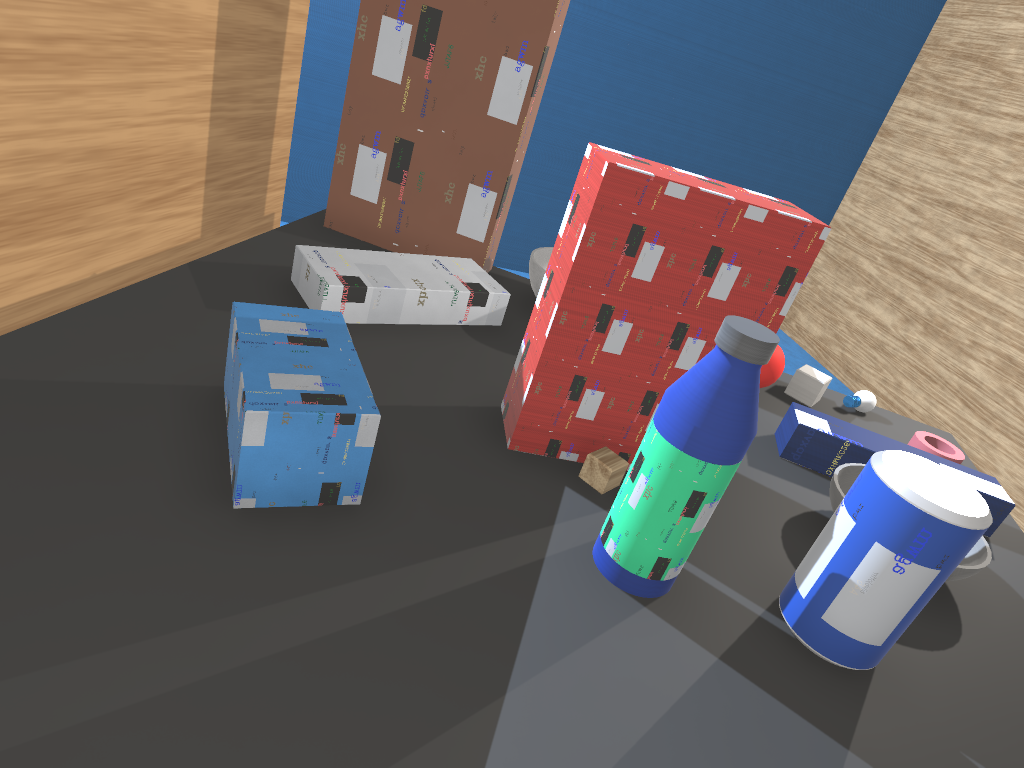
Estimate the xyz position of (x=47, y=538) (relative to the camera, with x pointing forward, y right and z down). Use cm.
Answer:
(32.8, -22.3, 7.4)

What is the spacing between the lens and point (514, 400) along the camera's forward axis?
518mm

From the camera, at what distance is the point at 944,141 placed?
338.2 centimetres

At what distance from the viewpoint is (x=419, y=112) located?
723mm

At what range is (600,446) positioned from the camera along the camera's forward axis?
1.691ft

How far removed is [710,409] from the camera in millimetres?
357

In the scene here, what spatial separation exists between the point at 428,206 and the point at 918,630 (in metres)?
0.600

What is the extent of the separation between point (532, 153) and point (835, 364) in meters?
2.052

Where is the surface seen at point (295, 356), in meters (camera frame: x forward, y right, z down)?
(0.407, -0.129, -0.016)

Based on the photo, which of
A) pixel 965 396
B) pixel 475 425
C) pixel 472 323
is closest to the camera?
pixel 475 425

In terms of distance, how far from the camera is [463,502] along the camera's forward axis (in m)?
0.441

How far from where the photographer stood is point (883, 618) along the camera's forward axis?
38.6cm

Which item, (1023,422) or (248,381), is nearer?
(248,381)

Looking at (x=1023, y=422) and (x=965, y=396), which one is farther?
(x=965, y=396)

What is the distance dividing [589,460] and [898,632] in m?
0.214

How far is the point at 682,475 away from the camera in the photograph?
37.2 centimetres

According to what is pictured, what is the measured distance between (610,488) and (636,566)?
3.94 inches
